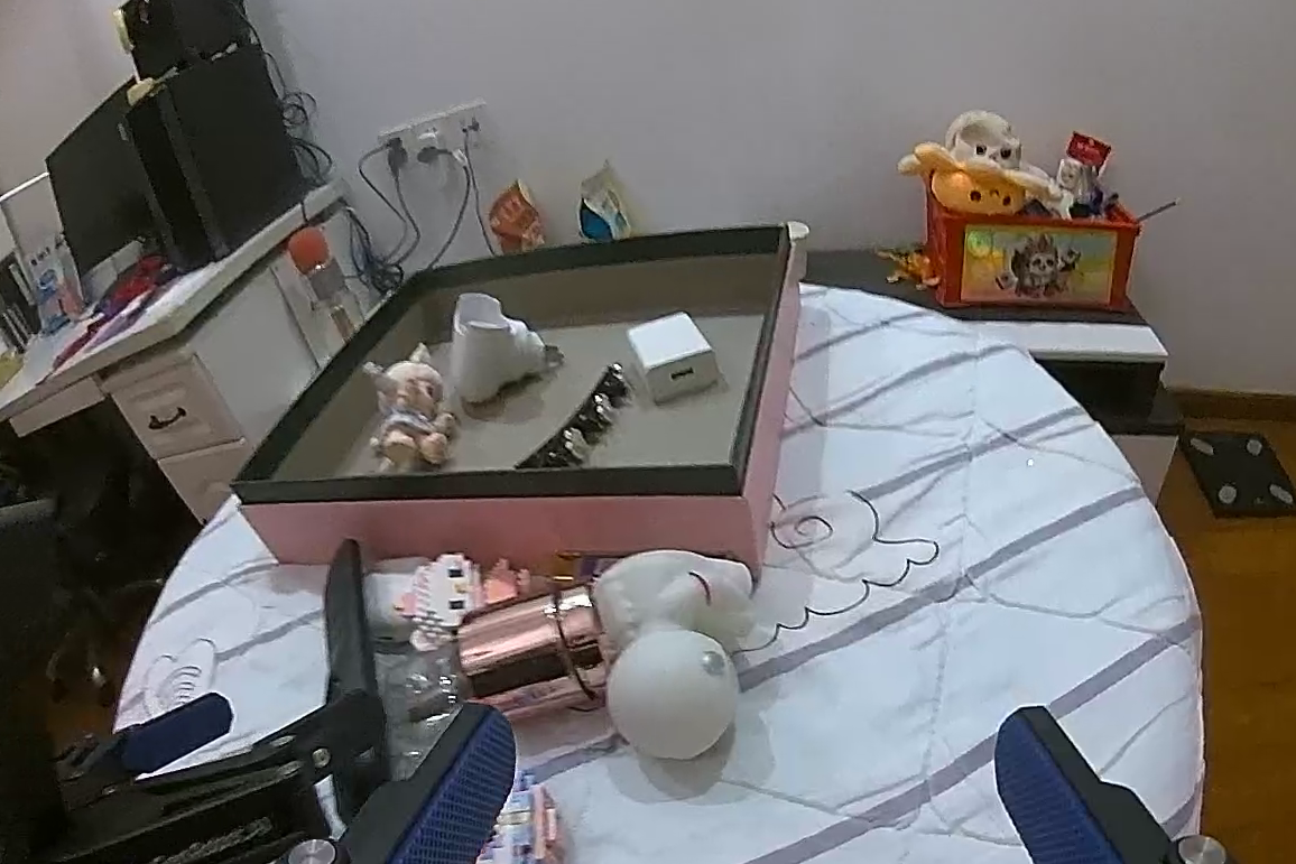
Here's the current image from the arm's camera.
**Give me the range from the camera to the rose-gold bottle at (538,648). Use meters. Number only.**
0.232

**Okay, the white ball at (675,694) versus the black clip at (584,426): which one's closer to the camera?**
white ball

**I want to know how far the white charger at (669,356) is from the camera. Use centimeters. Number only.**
36.7

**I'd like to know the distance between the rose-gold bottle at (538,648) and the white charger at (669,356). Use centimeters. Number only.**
19.3

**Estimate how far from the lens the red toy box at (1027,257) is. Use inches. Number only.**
37.5

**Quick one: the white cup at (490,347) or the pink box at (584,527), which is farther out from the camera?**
white cup

